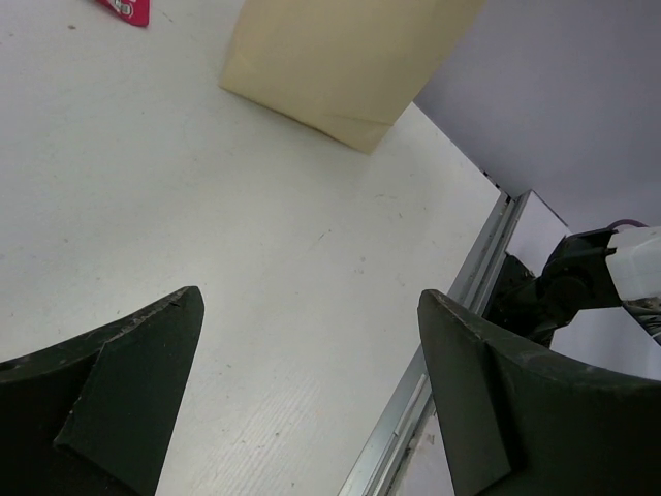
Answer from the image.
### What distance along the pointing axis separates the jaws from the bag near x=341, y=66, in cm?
32.3 centimeters.

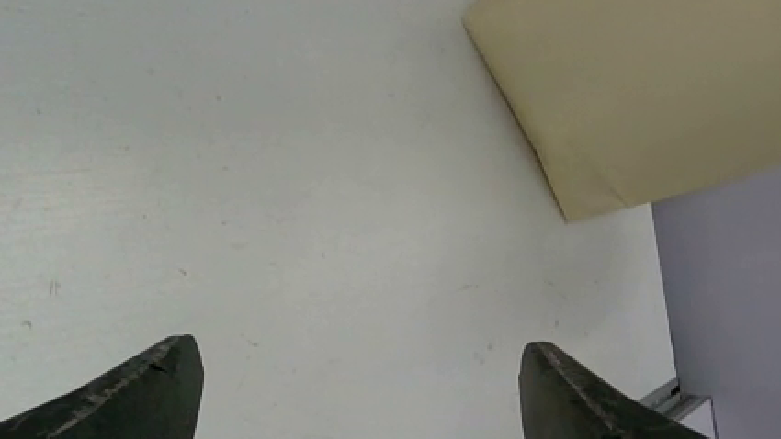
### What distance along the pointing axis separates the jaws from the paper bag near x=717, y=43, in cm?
32.2 centimeters.

